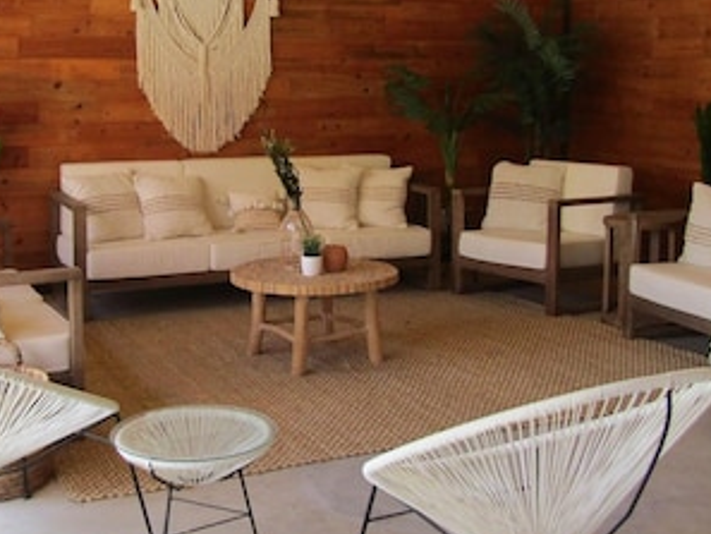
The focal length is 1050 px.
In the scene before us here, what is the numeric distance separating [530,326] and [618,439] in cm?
335

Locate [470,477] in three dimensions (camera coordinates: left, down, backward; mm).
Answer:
(-229, 421, -2174)

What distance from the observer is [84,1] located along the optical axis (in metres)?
6.15

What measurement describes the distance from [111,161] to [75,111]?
371 millimetres

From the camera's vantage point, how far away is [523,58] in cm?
684

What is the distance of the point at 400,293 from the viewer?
20.5 feet

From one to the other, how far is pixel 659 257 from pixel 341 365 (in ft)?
6.87

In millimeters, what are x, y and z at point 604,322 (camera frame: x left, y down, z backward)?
(-1287, 277, -5562)

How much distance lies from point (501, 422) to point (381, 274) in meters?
2.71

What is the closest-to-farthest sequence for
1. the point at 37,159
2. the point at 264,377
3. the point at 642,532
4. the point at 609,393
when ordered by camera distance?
the point at 609,393, the point at 642,532, the point at 264,377, the point at 37,159

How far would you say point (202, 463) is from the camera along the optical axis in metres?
2.54

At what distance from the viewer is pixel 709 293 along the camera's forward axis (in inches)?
186

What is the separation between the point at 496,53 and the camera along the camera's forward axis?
6973mm

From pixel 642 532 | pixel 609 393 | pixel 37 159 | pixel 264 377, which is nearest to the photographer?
pixel 609 393

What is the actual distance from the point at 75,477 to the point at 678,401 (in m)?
2.08

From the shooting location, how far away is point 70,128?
6.25 m

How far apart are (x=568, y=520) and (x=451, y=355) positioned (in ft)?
8.84

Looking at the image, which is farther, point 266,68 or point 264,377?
point 266,68

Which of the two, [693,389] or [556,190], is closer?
[693,389]

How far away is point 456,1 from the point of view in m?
7.15

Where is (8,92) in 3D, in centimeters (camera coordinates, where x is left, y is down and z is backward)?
(204, -103, -605)

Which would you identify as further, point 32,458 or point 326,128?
point 326,128

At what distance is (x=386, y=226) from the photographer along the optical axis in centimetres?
633
